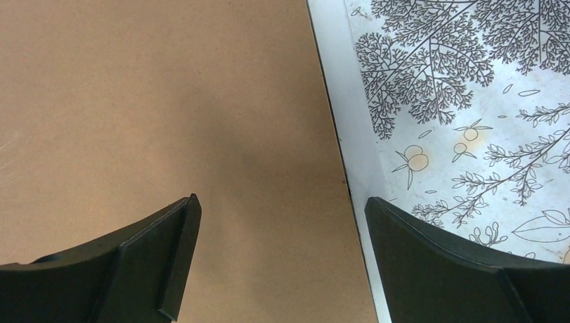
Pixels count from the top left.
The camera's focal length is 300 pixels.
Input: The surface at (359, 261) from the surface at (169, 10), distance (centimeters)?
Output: about 17.8 cm
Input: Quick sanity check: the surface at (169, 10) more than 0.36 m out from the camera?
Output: no
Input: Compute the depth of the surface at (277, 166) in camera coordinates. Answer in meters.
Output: about 0.167 m
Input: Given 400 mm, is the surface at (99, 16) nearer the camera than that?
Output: yes
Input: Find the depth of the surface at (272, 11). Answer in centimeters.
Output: about 16.2 cm
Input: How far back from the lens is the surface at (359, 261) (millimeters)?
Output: about 158 mm
